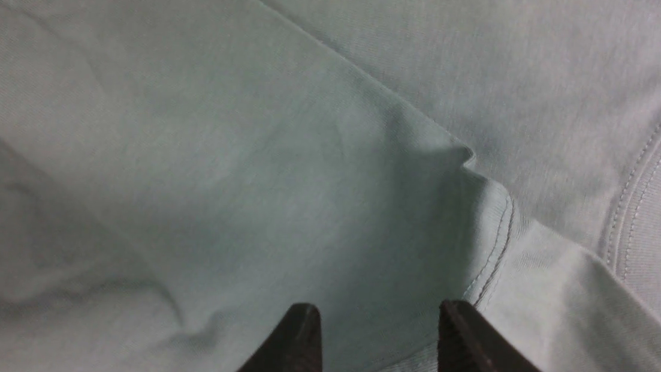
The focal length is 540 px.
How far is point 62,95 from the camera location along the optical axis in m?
0.189

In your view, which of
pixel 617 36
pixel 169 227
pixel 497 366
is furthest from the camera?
pixel 169 227

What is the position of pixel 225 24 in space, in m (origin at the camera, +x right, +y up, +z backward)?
(-0.034, 0.052, -0.180)

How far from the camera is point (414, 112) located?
178mm

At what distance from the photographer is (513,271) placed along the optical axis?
0.183m

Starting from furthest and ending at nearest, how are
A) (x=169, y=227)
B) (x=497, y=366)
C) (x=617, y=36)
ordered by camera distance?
1. (x=169, y=227)
2. (x=617, y=36)
3. (x=497, y=366)

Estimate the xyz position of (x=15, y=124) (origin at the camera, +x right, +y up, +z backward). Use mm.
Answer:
(-106, 21, -192)

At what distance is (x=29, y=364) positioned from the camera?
20.8cm

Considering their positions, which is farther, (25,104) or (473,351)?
(25,104)

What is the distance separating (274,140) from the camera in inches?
7.27

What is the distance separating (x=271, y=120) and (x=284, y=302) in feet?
0.212

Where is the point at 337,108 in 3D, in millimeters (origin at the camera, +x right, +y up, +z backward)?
(2, 26, -181)

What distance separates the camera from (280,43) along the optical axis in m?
0.179

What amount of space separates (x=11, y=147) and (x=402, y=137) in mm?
133

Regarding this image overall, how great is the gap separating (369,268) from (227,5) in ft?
0.324

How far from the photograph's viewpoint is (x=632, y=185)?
17.7cm

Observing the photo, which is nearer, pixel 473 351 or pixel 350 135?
pixel 473 351

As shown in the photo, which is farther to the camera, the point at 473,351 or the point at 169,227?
the point at 169,227

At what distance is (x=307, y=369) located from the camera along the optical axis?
9.9 cm

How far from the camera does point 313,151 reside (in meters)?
0.184

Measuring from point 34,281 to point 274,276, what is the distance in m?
0.087

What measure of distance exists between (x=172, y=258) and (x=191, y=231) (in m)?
0.012

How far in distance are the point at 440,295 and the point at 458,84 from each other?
7.1 centimetres
